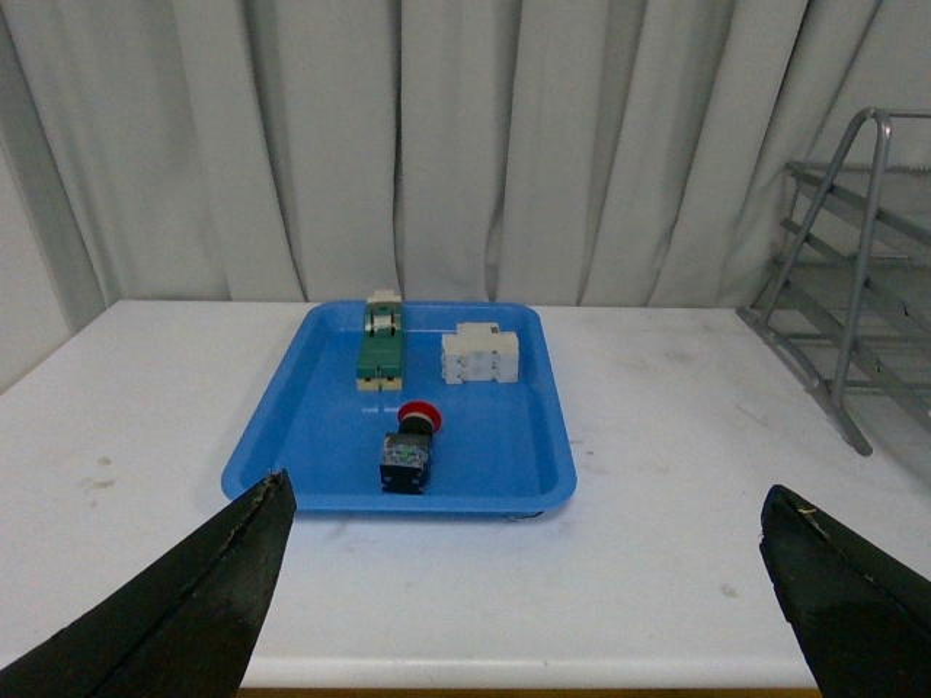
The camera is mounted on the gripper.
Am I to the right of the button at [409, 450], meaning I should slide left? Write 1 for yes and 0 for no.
1

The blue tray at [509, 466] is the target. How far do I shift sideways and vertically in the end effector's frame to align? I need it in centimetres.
3.0 centimetres right / 26.0 centimetres down.

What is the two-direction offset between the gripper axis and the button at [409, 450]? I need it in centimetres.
5.2 centimetres left / 22.6 centimetres down.

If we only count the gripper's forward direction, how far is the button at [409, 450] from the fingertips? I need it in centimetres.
28.6 centimetres.

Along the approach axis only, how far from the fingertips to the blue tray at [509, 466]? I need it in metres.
0.306 metres.

